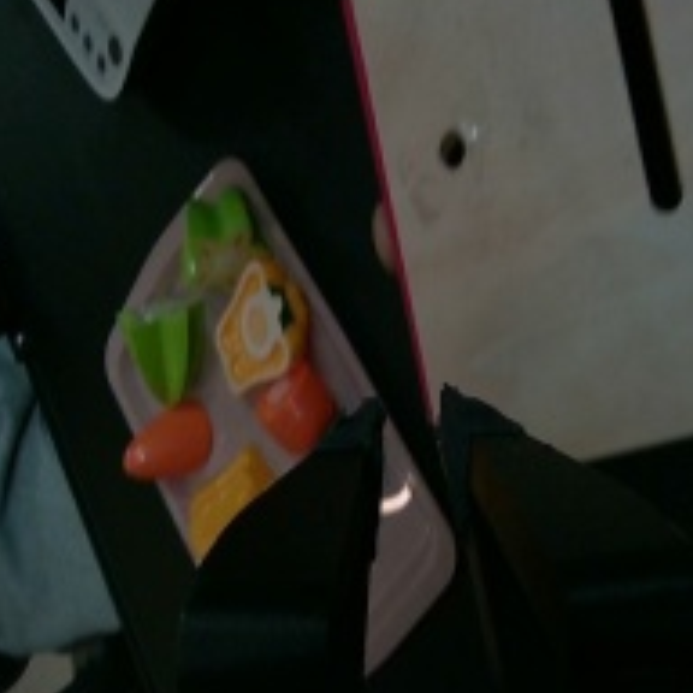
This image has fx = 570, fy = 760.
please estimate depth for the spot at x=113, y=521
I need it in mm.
390 millimeters
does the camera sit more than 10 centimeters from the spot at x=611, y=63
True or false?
True
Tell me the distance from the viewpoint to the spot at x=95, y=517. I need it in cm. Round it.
40 centimeters
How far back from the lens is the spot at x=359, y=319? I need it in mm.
294 millimeters
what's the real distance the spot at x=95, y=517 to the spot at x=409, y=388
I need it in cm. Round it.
25 centimeters
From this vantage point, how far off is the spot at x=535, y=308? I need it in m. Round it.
0.16 meters
